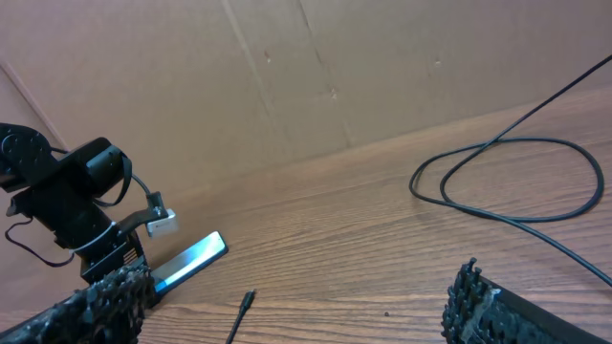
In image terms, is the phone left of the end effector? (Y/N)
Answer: Y
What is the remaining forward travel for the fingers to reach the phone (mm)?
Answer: 328 mm
